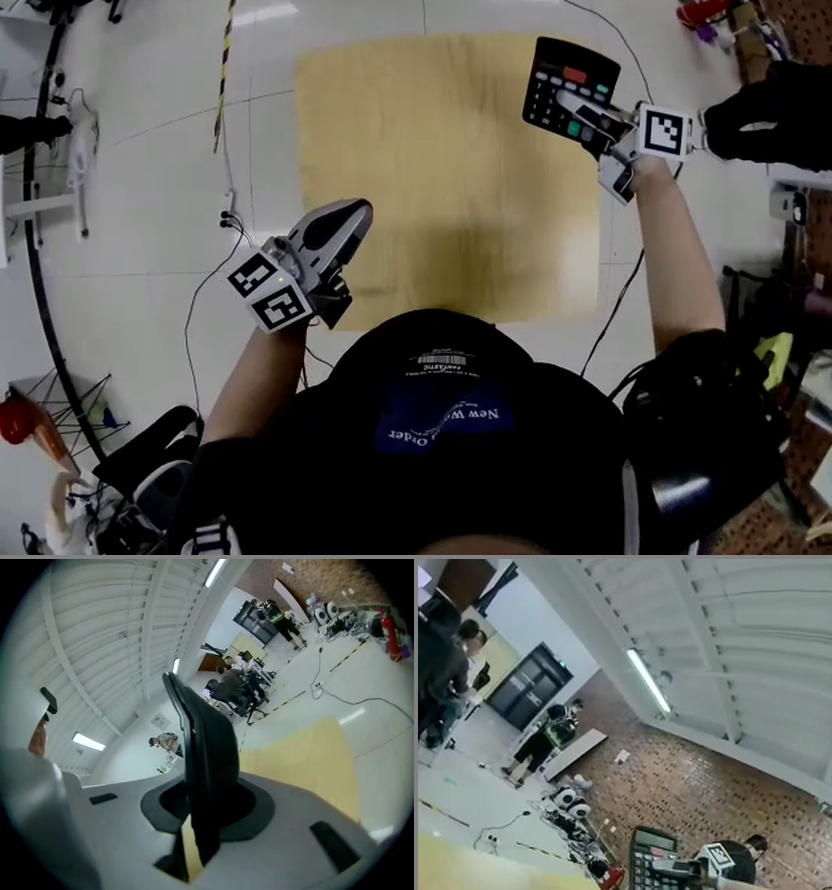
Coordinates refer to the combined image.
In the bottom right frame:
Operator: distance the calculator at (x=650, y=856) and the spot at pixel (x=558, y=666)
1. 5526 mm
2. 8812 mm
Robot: 2
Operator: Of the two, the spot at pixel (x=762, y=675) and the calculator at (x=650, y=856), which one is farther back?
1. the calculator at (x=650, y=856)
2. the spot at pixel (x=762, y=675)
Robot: 2
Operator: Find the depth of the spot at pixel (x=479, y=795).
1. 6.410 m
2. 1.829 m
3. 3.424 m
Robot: 2
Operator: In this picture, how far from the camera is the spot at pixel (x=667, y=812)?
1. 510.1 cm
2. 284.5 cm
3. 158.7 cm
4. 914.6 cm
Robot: 2
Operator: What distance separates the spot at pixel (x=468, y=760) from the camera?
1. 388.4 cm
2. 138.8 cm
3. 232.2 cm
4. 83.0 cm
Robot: 3
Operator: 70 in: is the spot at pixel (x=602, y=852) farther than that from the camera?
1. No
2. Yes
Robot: 2
